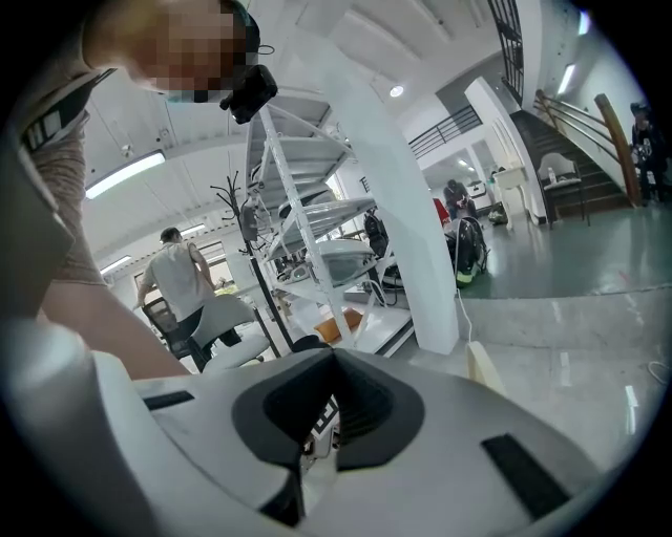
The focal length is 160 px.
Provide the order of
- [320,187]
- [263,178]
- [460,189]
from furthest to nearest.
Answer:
[460,189], [320,187], [263,178]

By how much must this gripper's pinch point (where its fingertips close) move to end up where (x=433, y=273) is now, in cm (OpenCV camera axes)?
(47.0, -2.6, 56.9)

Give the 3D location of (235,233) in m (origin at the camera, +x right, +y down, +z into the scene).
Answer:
(-3.043, -1.053, 4.349)

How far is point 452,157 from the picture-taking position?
3.835 metres

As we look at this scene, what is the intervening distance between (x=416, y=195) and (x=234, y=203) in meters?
1.268

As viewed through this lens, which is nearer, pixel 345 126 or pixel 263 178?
pixel 345 126

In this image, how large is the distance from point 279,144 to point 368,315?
0.913m

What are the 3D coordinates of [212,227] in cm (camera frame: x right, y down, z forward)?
(-353.0, -117.3, 384.1)

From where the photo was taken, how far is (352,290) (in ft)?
5.342

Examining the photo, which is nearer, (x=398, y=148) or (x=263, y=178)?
(x=398, y=148)

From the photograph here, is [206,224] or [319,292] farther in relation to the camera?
[206,224]

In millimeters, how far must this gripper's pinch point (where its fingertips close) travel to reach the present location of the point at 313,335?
1068

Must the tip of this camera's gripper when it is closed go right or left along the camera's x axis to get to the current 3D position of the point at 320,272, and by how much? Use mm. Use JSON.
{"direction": "left", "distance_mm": 51}

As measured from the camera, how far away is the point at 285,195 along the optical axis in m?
1.320

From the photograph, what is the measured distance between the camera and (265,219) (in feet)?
4.528

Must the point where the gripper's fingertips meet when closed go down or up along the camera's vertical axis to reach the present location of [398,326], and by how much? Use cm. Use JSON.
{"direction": "down", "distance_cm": 31.6}

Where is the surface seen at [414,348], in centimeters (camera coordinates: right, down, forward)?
(50.2, 51.5, 87.8)

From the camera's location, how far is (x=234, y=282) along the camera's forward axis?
4.265m

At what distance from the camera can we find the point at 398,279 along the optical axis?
111.8 centimetres

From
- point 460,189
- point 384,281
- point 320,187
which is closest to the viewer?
point 320,187

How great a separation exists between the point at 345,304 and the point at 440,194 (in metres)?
5.846

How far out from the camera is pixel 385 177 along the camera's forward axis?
0.691 m

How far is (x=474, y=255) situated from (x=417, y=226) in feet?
1.429

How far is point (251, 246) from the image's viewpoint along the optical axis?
1.144 metres

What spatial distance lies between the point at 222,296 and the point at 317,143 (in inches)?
47.02

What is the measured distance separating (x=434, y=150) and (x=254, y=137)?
578.9 centimetres

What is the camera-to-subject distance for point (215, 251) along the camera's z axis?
412.5 cm
